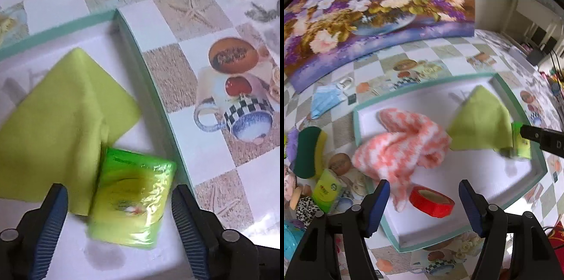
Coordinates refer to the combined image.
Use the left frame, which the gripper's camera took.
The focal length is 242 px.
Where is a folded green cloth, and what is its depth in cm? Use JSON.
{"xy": [58, 131], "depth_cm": 18.0}
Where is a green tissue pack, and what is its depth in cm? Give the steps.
Position in the image: (133, 202)
Endpoints: (95, 191), (165, 207)
Size in the image = √((165 − 95)² + (207 − 191)²) = 72 px
Real size ≈ 4.7 cm
Distance = focal length × real size ÷ size in the image = 242 × 4.7 ÷ 72 = 15.8 cm
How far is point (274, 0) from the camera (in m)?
0.21
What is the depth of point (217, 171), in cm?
17.7
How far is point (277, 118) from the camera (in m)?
0.18
